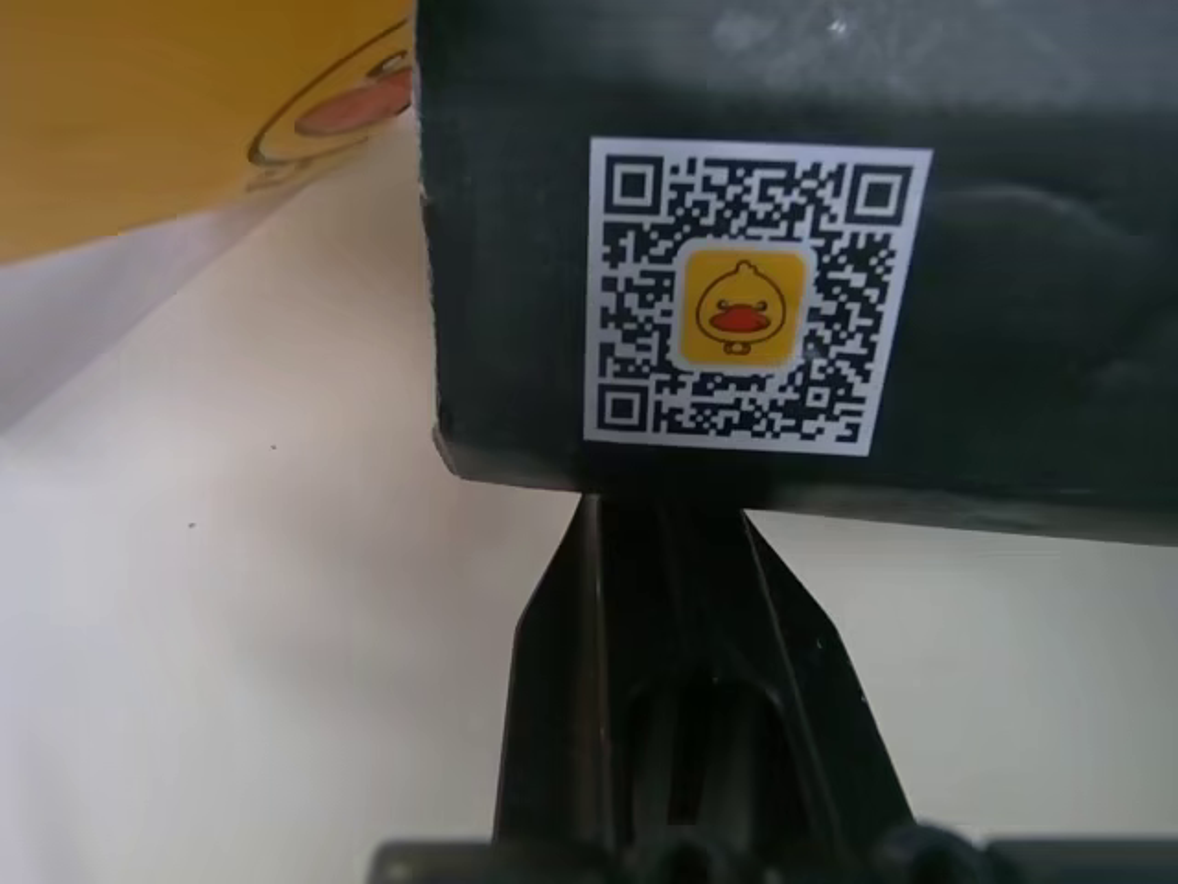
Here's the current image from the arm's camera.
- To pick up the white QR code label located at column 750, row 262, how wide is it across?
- 0.9 in
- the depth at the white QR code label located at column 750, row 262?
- 2.2 in
